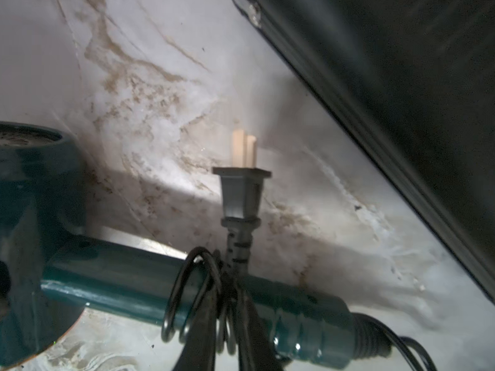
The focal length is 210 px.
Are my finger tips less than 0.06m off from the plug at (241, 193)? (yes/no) Yes.
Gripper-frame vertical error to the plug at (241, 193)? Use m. 0.043m up.
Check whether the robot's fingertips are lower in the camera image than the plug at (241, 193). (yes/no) Yes.
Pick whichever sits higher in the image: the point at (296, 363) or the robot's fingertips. The robot's fingertips.
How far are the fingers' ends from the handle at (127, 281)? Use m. 0.054m.
